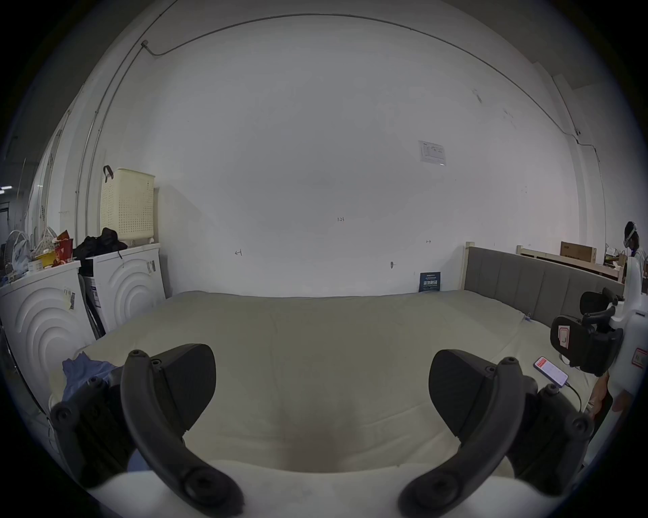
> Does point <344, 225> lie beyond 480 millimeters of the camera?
Yes
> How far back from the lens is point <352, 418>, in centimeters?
About 32.2 centimeters
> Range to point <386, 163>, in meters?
About 1.077 meters
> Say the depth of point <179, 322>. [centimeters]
About 68.0 centimeters
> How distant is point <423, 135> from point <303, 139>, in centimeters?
About 84.1 centimeters
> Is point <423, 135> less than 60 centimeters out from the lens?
No
